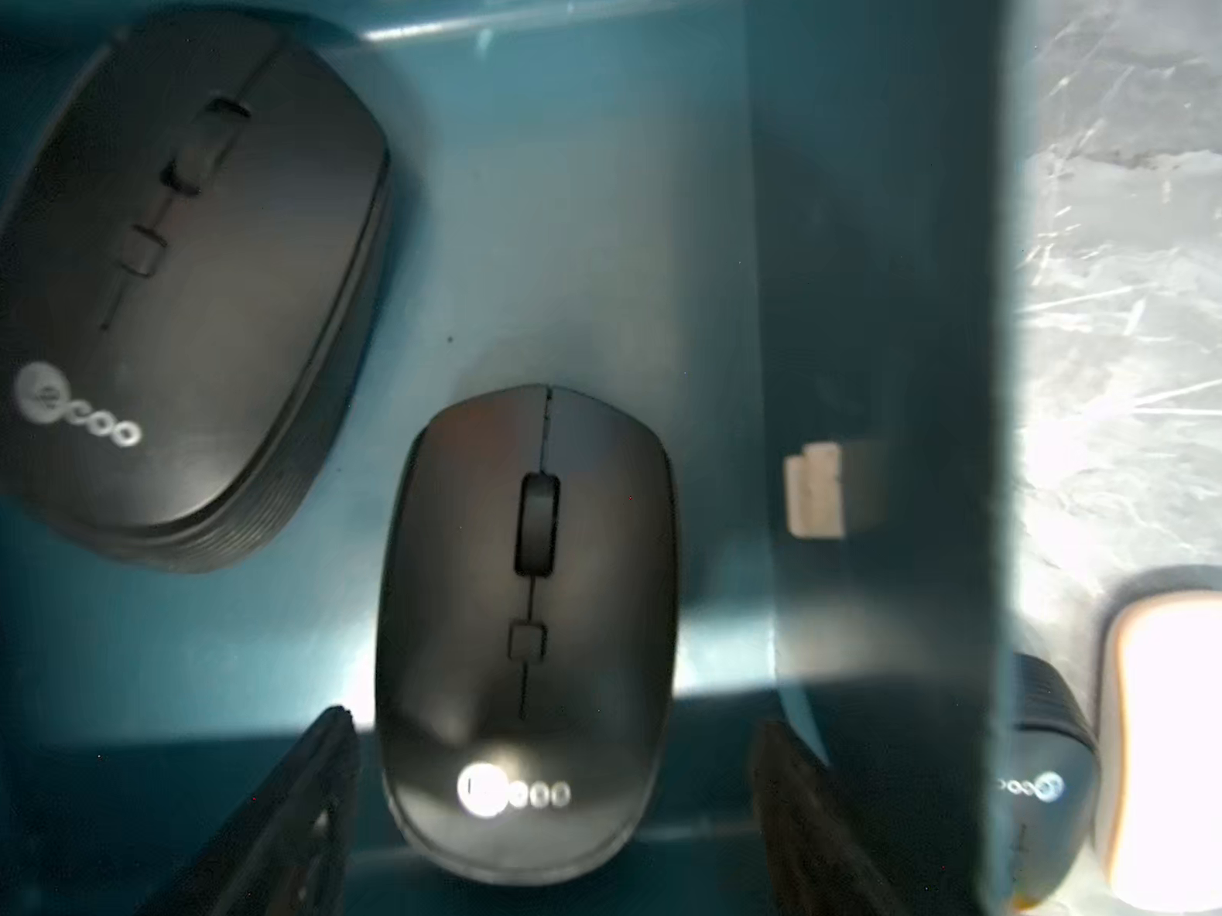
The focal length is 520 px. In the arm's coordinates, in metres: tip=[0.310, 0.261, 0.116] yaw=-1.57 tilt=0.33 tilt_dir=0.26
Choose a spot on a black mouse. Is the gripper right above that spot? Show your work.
Black mouse: pixel (528, 634)
Going straight down, the gripper lands at: (579, 750)
Offset right in the image ~ -0.009 m
Offset up in the image ~ 0.022 m
Image right, in the arm's axes = (cos(yaw), sin(yaw)) = (cos(-1.57), sin(-1.57)) = (0.001, -1.000)
Image up, in the arm's axes = (-sin(yaw), cos(yaw)) = (1.000, 0.001)
Move = offset right * image right + offset up * image up = -0.009 * (0.001, -1.000) + 0.022 * (1.000, 0.001) = (0.022, 0.009) m
Goal = tip + move = (0.310, 0.261) + (0.022, 0.009) = (0.332, 0.270) m
Length of the move = sqrt(0.022**2 + 0.009**2) = 0.024 m
Lined up (within 0.02 m)? 0.024 >= 0.02, so no
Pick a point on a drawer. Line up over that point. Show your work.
Drawer: pixel (573, 242)
Going straight down, the gripper lands at: (579, 750)
Offset right in the image ~ -0.005 m
Offset up in the image ~ 0.089 m
Image right, in the arm's axes = (cos(yaw), sin(yaw)) = (cos(-1.57), sin(-1.57)) = (0.001, -1.000)
Image up, in the arm's axes = (-sin(yaw), cos(yaw)) = (1.000, 0.001)
Move = offset right * image right + offset up * image up = -0.005 * (0.001, -1.000) + 0.089 * (1.000, 0.001) = (0.089, 0.005) m
Goal = tip + move = (0.310, 0.261) + (0.089, 0.005) = (0.399, 0.266) m
Length of the move = sqrt(0.089**2 + 0.005**2) = 0.089 m
Lined up before moving (within 0.02 m)? 0.089 >= 0.02, so no
